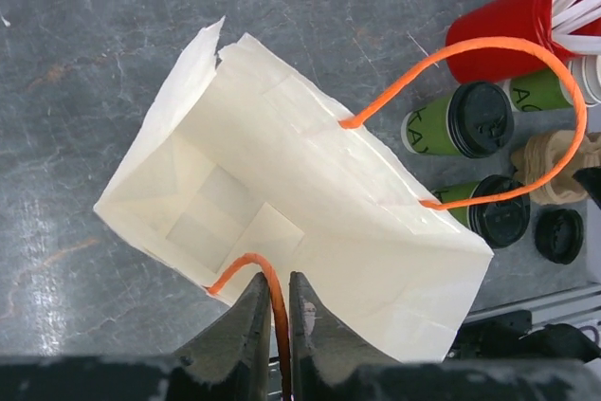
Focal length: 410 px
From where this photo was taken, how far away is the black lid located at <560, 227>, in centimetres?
Roughly 68.0 centimetres
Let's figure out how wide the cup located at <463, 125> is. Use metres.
Roughly 0.080 metres
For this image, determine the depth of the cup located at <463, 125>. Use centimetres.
Roughly 45.6 centimetres
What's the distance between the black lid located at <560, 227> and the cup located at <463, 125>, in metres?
Roughly 0.362 metres
